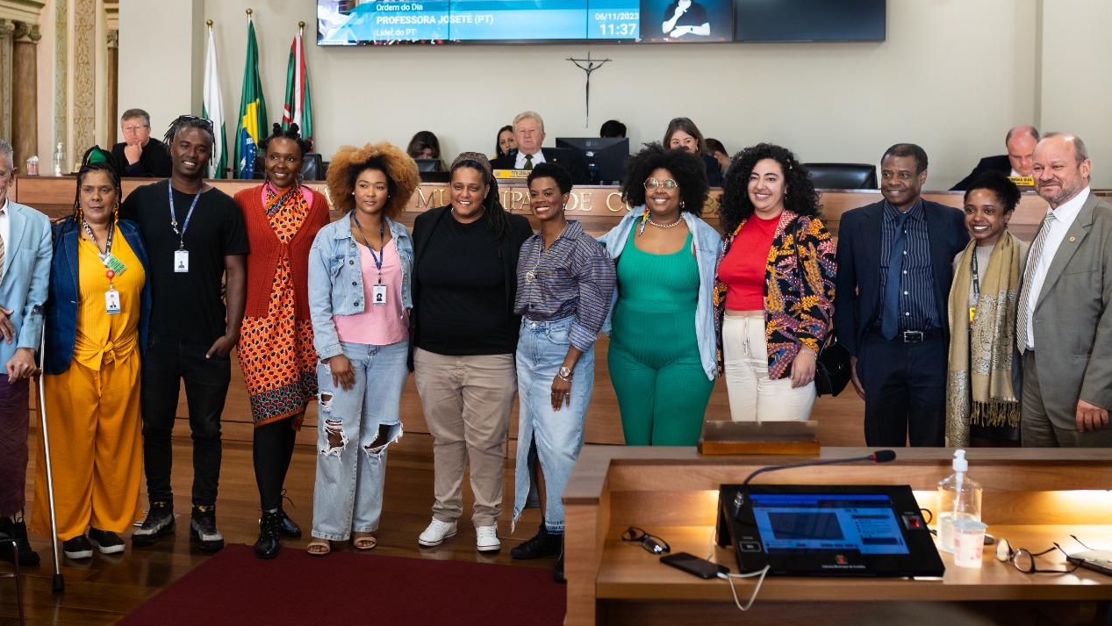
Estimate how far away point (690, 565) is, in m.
2.367
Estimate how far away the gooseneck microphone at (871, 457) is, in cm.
259.2
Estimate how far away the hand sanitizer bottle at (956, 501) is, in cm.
256.6
